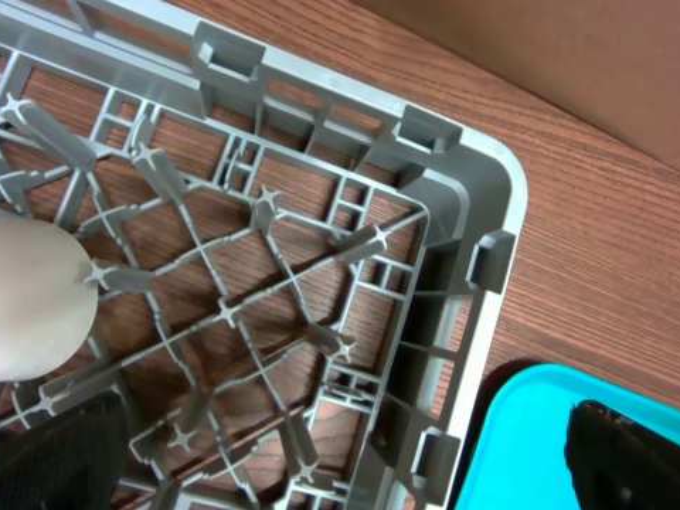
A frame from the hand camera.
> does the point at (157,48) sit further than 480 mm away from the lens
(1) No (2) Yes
1
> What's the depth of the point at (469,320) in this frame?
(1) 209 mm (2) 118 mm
1
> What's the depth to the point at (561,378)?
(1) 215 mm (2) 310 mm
2
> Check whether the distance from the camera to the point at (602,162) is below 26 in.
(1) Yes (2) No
1
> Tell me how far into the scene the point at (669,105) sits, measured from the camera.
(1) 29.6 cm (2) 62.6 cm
1
